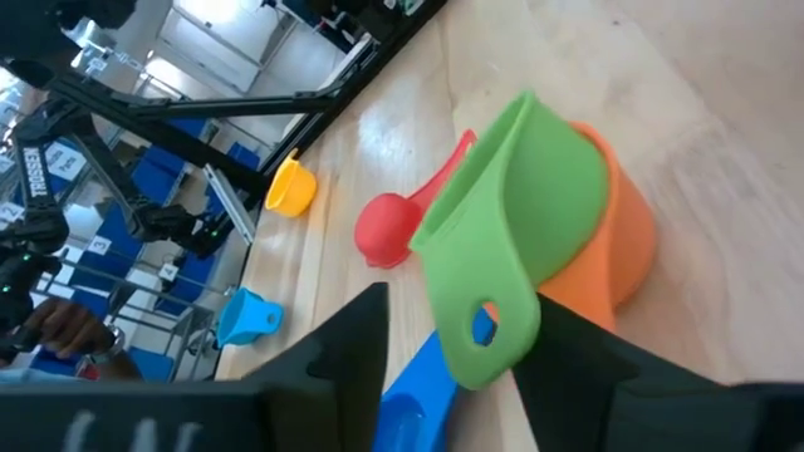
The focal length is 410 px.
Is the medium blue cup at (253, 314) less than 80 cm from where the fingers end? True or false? True.
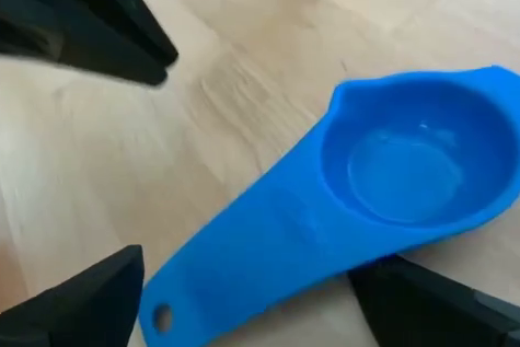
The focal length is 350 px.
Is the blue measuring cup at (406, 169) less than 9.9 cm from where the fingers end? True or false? True.
